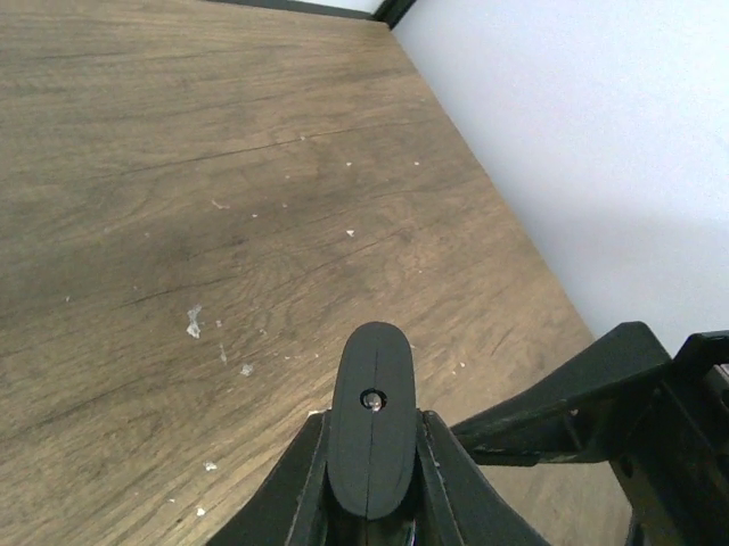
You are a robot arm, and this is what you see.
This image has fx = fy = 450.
Question: Give the depth of the remote end-on near 373,415 relative to the camera.
1: 7.5 cm
2: 3.7 cm
Answer: 1: 7.5 cm

Question: the remote end-on near 373,415 how wide
Answer: 1.4 cm.

